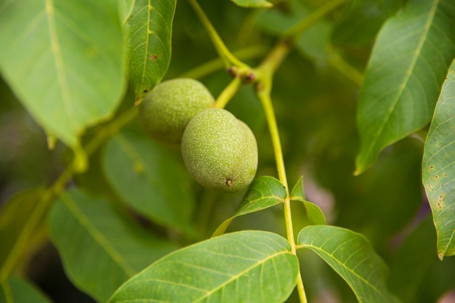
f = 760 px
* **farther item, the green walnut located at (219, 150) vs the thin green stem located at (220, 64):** The thin green stem.
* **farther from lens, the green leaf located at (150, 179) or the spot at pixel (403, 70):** The green leaf located at (150, 179).
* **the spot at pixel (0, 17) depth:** 0.330 metres.
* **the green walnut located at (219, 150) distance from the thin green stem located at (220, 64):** 0.141 metres.
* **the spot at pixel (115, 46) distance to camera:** 0.336 metres.
